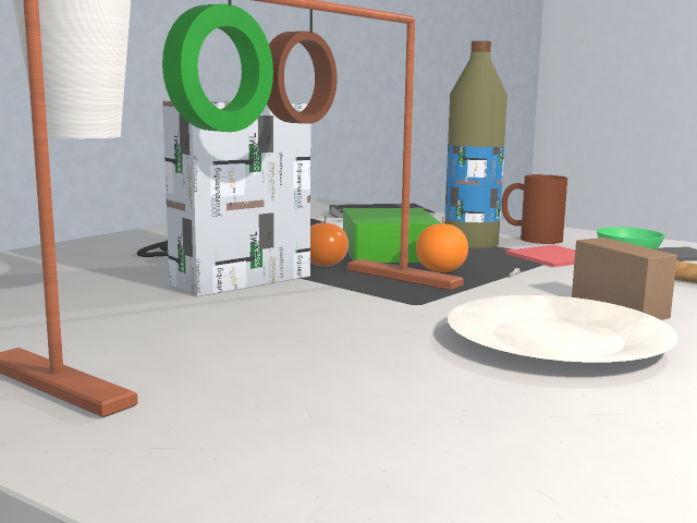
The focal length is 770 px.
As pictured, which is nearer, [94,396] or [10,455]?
[10,455]

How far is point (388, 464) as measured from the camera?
49.6cm

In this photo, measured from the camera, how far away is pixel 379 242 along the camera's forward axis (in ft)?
3.501

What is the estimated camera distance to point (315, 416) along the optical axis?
569 mm

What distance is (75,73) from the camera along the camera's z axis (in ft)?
1.984

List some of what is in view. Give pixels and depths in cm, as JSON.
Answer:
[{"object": "plate", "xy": [562, 328], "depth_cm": 77.3}, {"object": "bottle", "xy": [476, 149], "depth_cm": 115.7}, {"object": "box", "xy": [382, 232], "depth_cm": 106.5}]

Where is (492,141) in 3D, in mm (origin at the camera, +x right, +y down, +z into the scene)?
(218, -182, 1158)

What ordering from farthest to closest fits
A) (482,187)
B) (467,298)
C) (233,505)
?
(482,187), (467,298), (233,505)

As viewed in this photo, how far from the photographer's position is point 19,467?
0.492m

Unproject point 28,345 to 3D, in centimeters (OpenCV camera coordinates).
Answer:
(-28.9, 7.6, 71.9)

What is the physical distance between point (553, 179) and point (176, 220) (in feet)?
2.006

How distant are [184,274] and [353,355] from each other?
0.290 m

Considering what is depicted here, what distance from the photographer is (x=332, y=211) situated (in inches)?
58.48

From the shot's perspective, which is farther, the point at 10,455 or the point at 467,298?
the point at 467,298

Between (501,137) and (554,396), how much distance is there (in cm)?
63.6

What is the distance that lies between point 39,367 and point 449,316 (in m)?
0.372

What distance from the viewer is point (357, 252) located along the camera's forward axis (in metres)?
1.067

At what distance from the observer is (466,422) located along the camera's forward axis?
561mm
